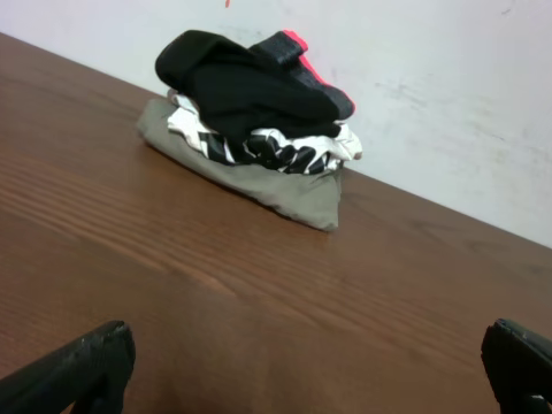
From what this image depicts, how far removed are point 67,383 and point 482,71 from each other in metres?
0.598

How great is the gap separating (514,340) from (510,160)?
59.0 centimetres

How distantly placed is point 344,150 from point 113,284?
315 mm

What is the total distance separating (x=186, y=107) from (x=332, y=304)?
26.8cm

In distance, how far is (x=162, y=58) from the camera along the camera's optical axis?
45.4 centimetres

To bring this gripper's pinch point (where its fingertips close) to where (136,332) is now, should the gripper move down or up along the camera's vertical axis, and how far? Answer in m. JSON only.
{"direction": "down", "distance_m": 0.054}

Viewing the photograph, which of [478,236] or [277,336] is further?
[478,236]

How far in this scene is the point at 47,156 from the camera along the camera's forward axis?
40.2 centimetres

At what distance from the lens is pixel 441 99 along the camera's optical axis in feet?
1.773

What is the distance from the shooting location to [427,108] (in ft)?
1.807

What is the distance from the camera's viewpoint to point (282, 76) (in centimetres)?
46.9

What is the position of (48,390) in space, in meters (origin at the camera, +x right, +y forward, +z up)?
(-0.040, 0.069, -0.032)

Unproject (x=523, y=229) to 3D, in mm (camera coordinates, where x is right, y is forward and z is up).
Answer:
(435, 616, -40)

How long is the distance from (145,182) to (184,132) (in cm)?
6.9

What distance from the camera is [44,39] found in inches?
24.25

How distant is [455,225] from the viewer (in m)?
0.569

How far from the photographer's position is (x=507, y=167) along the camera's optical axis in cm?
56.9

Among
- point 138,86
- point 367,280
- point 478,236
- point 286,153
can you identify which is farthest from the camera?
point 138,86

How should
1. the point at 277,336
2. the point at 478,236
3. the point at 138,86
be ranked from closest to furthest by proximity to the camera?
the point at 277,336, the point at 478,236, the point at 138,86

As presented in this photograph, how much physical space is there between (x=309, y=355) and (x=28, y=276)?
0.705 feet

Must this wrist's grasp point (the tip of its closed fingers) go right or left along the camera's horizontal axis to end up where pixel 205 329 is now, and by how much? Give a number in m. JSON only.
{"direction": "left", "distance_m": 0.061}

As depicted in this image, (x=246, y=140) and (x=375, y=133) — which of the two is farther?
(x=375, y=133)

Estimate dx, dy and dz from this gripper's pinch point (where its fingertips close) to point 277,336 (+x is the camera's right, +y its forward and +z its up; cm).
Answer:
(-0.6, 20.6, -7.0)

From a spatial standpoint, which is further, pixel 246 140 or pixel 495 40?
pixel 495 40

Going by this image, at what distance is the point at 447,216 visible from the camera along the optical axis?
58.9 cm

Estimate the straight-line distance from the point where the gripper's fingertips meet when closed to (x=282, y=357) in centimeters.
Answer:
20.7

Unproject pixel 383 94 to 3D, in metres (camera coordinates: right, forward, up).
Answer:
(0.163, 0.554, 0.170)
